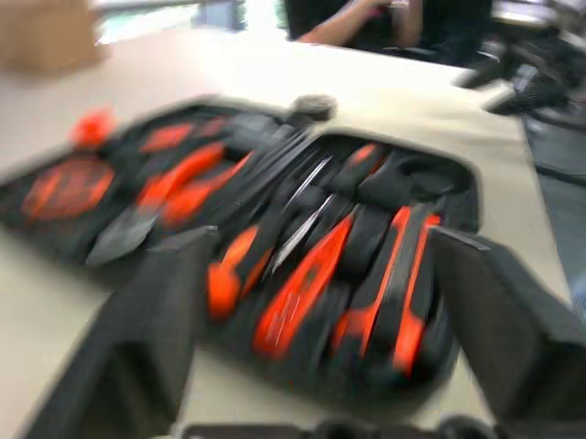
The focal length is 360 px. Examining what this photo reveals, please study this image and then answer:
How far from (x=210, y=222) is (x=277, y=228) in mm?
40

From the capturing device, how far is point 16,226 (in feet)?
0.663

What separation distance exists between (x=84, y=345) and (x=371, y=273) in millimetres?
160

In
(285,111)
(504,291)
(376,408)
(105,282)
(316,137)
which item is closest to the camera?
(504,291)

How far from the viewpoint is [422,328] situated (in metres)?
0.170

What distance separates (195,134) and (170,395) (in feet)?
0.834

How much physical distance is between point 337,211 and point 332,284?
6.3 cm

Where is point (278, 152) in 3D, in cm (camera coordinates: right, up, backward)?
(-1.2, 5.4, -28.8)

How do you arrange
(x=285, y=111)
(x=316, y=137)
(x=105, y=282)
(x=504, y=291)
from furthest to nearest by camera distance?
1. (x=285, y=111)
2. (x=316, y=137)
3. (x=105, y=282)
4. (x=504, y=291)

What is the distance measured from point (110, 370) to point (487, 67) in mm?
457

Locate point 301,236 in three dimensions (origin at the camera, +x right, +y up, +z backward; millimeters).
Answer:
(5, -10, -219)

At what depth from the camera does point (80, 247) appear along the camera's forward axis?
187 mm

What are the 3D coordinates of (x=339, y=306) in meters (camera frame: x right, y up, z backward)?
(0.023, -0.043, -0.180)

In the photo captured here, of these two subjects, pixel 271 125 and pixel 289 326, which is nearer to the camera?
pixel 289 326

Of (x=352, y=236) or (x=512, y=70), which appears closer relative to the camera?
(x=352, y=236)

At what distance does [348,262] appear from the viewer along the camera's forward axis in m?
0.209

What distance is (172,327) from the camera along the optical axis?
0.241 feet

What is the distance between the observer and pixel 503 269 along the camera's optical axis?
7.3 centimetres

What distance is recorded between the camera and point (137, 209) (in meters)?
0.216

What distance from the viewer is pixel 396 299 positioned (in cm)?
18.3

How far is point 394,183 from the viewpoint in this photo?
277 mm

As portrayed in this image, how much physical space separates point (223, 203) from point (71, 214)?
88 mm

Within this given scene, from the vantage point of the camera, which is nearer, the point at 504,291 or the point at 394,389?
the point at 504,291
